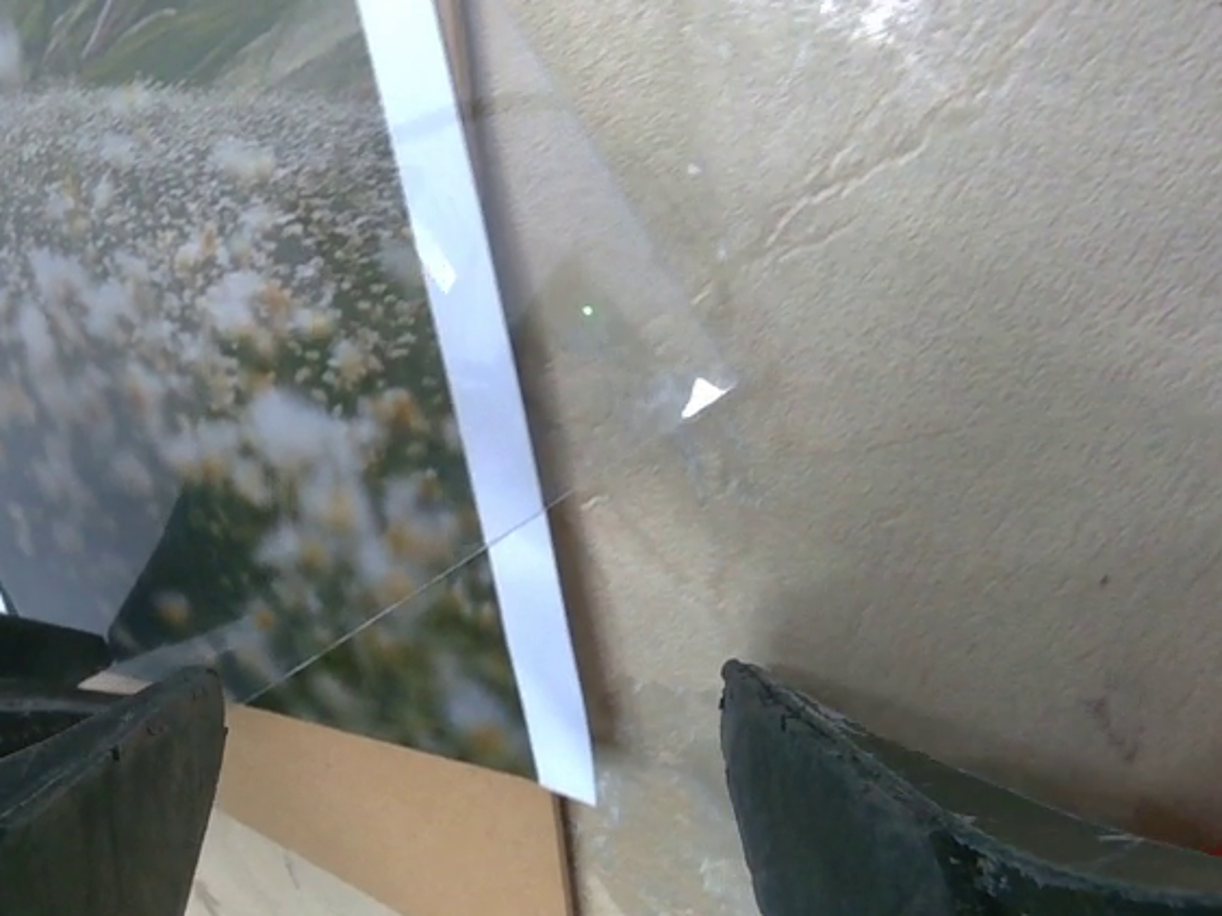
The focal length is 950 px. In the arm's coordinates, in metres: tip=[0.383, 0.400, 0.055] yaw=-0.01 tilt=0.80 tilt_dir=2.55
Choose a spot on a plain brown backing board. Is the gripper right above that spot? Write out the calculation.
Plain brown backing board: pixel (426, 828)
Spot straight below the gripper: (590, 608)
Gap right in the image: about -0.042 m
Gap up in the image: about -0.074 m
Image right, in the arm's axes = (cos(yaw), sin(yaw)) = (cos(-0.01), sin(-0.01)) = (1.000, -0.010)
Image up, in the arm's axes = (-sin(yaw), cos(yaw)) = (0.010, 1.000)
Move = gap right * image right + gap up * image up = -0.042 * (1.000, -0.010) + (-0.074) * (0.010, 1.000) = (-0.043, -0.074) m
Goal = tip + move = (0.383, 0.400) + (-0.043, -0.074) = (0.340, 0.326) m
Length of the move = sqrt((-0.043)^2 + (-0.074)^2) = 0.086 m
Lined up (within 0.02 m)? 0.086 >= 0.02, so no
